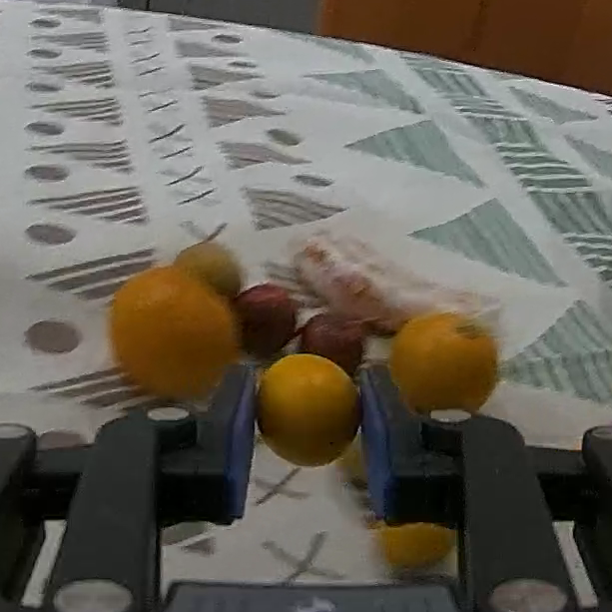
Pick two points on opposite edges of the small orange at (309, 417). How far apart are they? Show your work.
Actual span ~ 2.1 cm
Edges: (309, 354), (309, 465)
Span in pixels = 465 - 354 = 111 px
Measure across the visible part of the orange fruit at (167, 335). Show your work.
Actual span ~ 3.7 cm
Edges: (134, 383), (204, 284)
Span in pixels = sqrt((204 - 134)**2 + (383 - 284)**2) = 121 px
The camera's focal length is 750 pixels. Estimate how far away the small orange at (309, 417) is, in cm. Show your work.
Distance from the camera = focal length * actual span / span in pixels = 750 * 2.1 / 111 = 14.2 cm
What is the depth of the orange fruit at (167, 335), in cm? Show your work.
Distance from the camera = focal length * actual span / span in pixels = 750 * 3.7 / 121 = 22.9 cm
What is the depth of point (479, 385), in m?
0.24
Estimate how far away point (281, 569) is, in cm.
18.6
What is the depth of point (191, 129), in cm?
37.5
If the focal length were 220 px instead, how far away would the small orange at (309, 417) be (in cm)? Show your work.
Distance from the camera = focal length * actual span / span in pixels = 220 * 2.1 / 111 = 4.2 cm
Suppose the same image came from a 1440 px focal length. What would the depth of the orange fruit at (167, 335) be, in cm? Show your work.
Distance from the camera = focal length * actual span / span in pixels = 1440 * 3.7 / 121 = 44.0 cm
